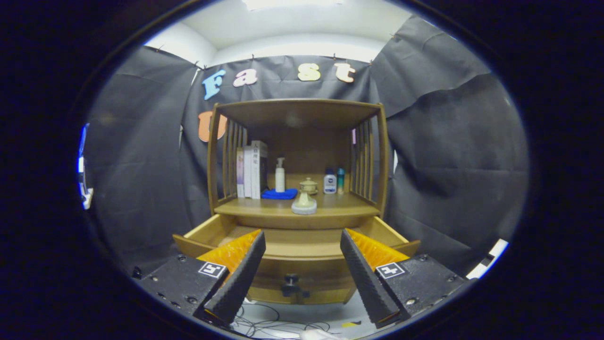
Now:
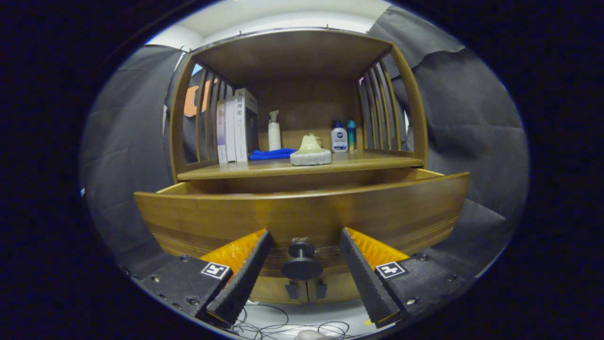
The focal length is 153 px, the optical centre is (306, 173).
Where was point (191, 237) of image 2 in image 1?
hidden
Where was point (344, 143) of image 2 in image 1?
[333, 187]
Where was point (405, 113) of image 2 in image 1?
[394, 152]
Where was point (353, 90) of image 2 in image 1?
[346, 141]
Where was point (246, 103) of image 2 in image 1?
[260, 153]
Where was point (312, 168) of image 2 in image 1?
[305, 216]
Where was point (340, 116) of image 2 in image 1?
[333, 163]
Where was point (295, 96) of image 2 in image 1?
[298, 145]
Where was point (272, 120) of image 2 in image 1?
[279, 165]
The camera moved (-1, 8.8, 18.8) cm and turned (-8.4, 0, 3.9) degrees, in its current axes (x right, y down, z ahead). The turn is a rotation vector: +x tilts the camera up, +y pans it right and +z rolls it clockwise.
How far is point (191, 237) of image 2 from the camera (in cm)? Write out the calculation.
Match in image 1: hidden, so can't triangulate
Depth by eye ≈ 14.3 cm
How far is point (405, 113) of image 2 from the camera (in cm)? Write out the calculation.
Match in image 1: (394, 152)
Lens distortion: too large to triangulate
Depth by eye ≈ 79.7 cm
